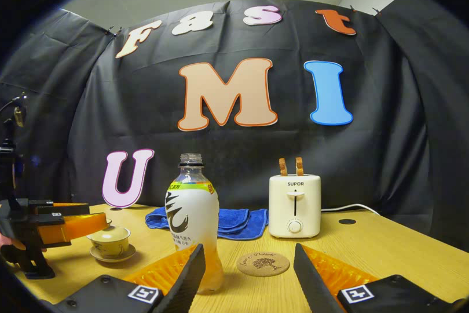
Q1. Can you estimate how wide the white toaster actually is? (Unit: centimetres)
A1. About 11.7 cm

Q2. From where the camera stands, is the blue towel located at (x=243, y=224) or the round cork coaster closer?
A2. The round cork coaster

